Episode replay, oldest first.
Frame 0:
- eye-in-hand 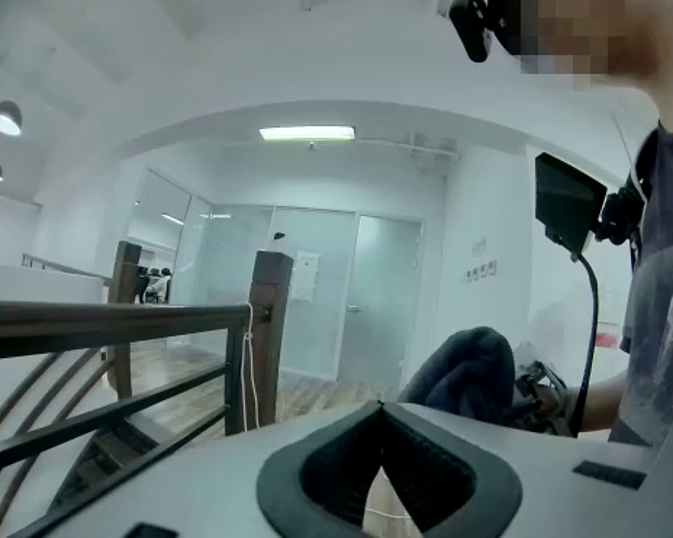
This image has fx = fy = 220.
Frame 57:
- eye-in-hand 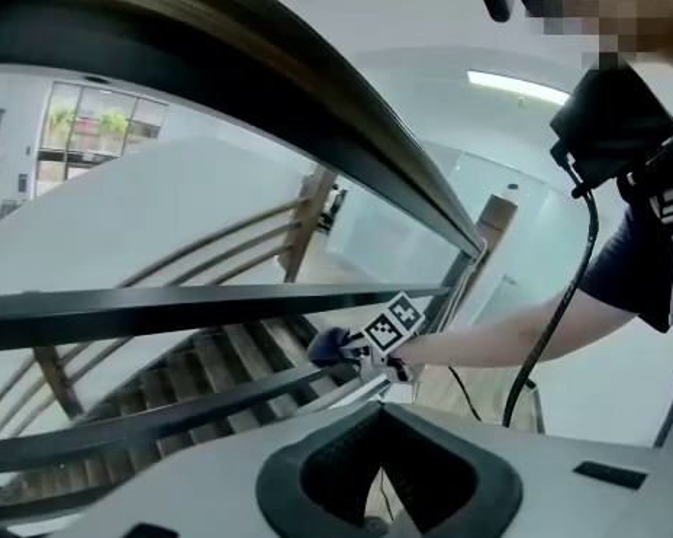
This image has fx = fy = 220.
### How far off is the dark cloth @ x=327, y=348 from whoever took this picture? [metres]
Its depth is about 0.43 m.

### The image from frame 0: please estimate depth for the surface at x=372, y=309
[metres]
Somewhere near 2.67 m.

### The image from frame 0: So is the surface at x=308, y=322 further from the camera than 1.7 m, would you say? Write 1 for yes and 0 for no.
1

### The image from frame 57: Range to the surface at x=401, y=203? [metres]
It's roughly 0.29 m from the lens.

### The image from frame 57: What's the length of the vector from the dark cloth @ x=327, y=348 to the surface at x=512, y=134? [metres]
About 3.32 m, straight-line.

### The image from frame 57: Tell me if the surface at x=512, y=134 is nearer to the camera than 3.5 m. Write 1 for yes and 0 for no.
1

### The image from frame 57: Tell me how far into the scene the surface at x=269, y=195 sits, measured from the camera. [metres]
About 1.66 m.

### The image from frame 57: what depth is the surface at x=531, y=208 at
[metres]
It's 1.97 m away.

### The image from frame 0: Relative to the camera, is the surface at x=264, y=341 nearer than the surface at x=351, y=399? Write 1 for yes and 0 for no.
1

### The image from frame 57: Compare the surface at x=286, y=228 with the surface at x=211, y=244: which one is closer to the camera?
The surface at x=211, y=244, by the look of it.

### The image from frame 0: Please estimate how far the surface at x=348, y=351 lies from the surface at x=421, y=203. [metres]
approx 2.15 m

